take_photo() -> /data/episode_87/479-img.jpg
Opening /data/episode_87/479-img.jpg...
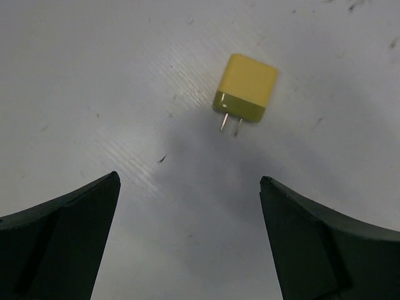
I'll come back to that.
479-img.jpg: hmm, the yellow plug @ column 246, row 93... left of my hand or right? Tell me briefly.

Right, as far as I can tell.

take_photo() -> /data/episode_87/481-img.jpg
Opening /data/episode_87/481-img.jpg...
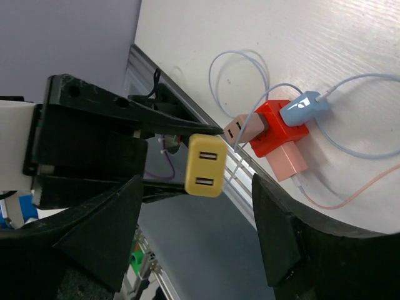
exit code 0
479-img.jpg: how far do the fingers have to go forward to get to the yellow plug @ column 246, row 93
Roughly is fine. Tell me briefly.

Roughly 8 centimeters ahead of the tips.

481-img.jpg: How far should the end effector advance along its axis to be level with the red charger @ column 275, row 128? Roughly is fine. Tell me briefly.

Looks like 14 centimeters.

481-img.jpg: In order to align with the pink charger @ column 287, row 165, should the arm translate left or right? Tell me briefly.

The answer is right.

